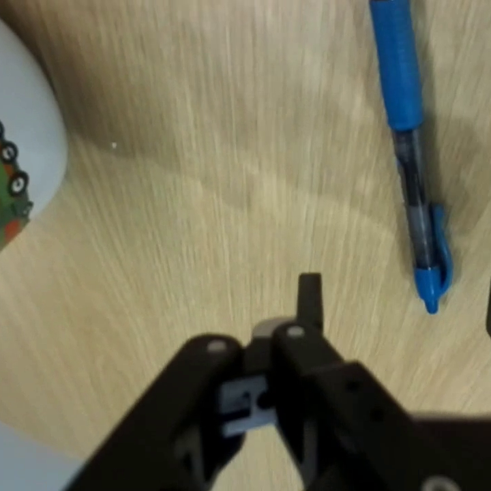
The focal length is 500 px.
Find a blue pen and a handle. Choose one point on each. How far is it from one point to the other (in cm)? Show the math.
Blue pen: at (428, 266), depth ≈ 19.3 cm
Handle: at (392, 36), depth ≈ 14.0 cm
Gap in the image plane ≈ 7.0 cm
Depth gap = 19.3 - 14.0 = 5.3 cm
Total distance = √(gap in the image plane² + depth gap²) = √(7.0² + 5.3²) = 8.8 cm
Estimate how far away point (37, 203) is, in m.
0.20
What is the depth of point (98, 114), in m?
0.22
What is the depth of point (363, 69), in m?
0.16
